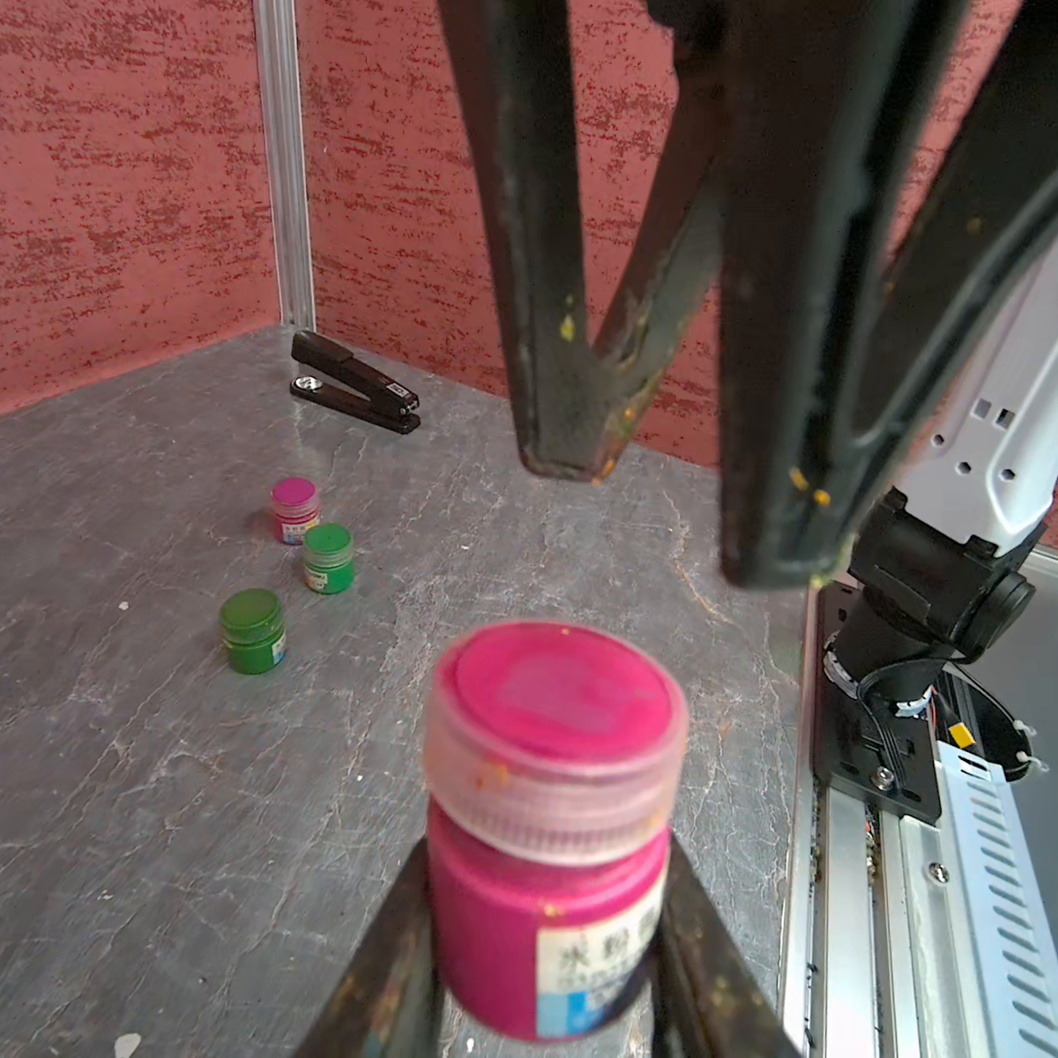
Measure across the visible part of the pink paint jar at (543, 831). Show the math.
Physical span ≈ 2.9 cm
Edge pixels: (428, 815), (668, 850)
Span in pixels = √((668 − 428)² + (850 − 815)²) = 243 px
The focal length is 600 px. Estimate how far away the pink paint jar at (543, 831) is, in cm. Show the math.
Depth = focal length × physical span / span in pixels = 600 × 2.9 / 243 = 7.2 cm
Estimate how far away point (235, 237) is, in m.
0.735
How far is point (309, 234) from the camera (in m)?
0.805
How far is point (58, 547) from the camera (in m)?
0.417
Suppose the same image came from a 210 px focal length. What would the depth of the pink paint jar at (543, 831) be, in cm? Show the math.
Depth = focal length × physical span / span in pixels = 210 × 2.9 / 243 = 2.5 cm
